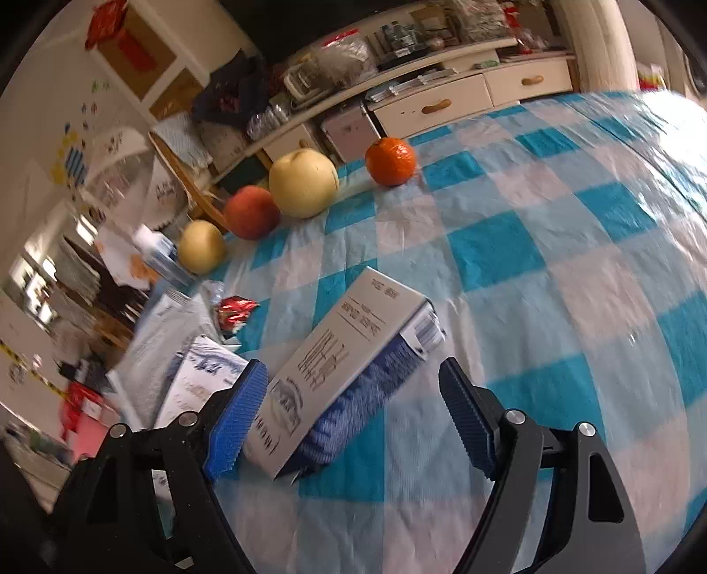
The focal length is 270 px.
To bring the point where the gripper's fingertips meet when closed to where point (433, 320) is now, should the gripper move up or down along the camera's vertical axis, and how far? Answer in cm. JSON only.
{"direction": "up", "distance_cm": 2.2}

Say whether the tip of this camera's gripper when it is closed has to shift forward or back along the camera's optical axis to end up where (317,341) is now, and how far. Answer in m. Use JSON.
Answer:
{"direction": "forward", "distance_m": 0.029}

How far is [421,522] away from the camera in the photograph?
0.307 feet

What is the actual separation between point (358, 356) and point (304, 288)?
122 millimetres

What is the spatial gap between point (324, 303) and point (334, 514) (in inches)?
6.04

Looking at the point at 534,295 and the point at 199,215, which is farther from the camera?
the point at 199,215

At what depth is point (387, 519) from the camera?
10.1 cm

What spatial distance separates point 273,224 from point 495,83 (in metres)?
1.26

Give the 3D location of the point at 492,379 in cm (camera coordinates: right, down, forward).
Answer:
(6.9, 4.4, 12.1)

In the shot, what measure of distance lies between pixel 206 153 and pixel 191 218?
384 mm

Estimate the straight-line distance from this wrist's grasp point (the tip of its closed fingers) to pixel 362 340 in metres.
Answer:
0.01

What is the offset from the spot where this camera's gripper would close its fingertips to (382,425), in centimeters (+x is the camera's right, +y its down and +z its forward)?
(1.4, 3.6, 0.7)

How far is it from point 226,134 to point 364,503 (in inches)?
64.37

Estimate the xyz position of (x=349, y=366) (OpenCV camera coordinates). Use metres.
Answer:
(-0.003, 0.036, 0.130)

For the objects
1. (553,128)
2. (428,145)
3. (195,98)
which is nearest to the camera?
(553,128)

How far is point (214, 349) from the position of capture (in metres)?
0.17

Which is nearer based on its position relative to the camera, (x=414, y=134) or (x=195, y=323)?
(x=195, y=323)

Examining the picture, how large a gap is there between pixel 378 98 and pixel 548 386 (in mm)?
1302

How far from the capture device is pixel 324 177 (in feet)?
0.90

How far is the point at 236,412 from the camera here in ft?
0.26

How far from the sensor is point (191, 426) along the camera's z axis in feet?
0.21

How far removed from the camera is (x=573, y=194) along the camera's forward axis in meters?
0.15

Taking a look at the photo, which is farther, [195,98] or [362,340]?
[195,98]

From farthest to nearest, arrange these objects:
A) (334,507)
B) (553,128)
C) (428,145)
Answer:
(428,145) → (553,128) → (334,507)

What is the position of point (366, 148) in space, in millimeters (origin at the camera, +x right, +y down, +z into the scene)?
(48, -670, 1140)

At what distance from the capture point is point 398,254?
0.673 ft

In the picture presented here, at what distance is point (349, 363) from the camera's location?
131 millimetres
